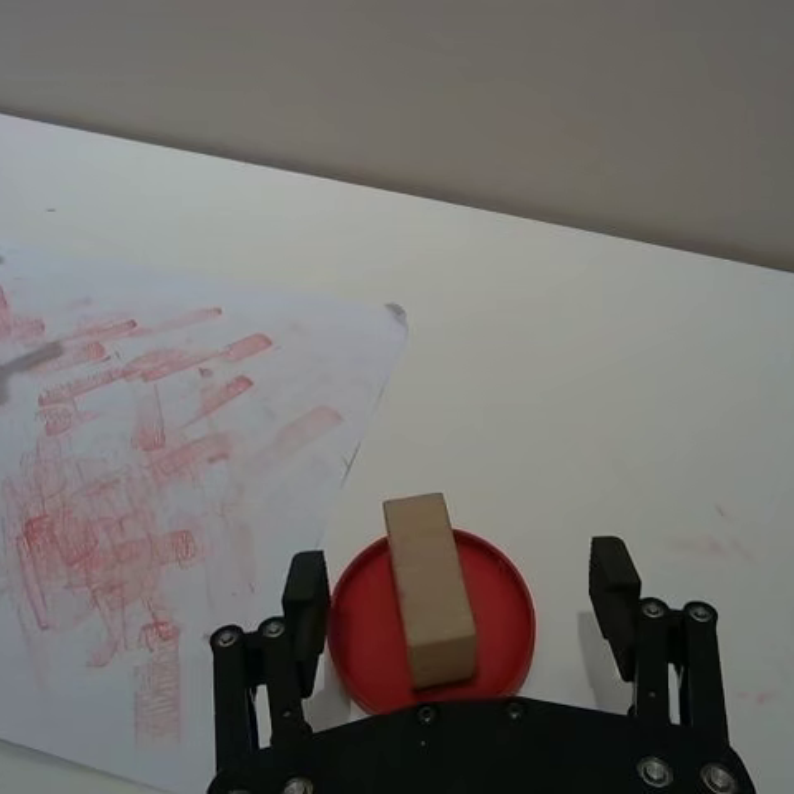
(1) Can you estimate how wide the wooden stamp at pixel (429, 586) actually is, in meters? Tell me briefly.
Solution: In reality, the wooden stamp at pixel (429, 586) is 0.018 meters wide.
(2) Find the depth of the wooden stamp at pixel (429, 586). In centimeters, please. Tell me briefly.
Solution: Along the camera's viewing axis, the wooden stamp at pixel (429, 586) is 17.8 centimeters out.
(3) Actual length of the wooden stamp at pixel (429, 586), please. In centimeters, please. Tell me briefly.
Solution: At full length, the wooden stamp at pixel (429, 586) measures close to 5.3 centimeters.
